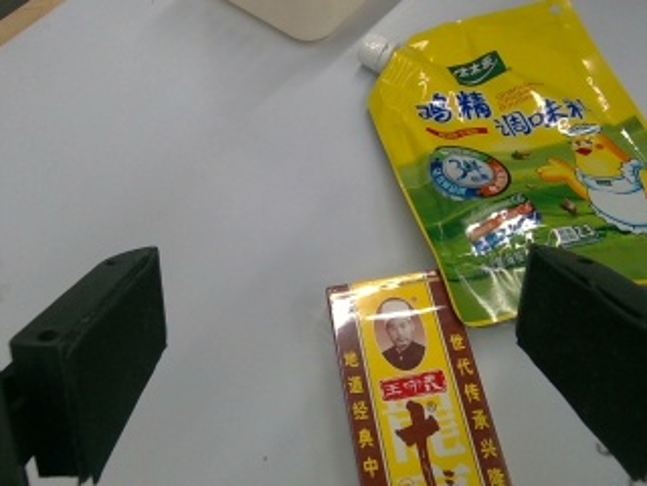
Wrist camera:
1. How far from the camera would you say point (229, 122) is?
Around 11.1 inches
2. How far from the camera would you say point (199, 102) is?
Around 11.4 inches
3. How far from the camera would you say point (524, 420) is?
Around 8.0 inches
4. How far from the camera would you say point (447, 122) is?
Around 10.3 inches
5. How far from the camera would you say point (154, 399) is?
Around 8.3 inches
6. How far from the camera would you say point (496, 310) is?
Around 7.8 inches
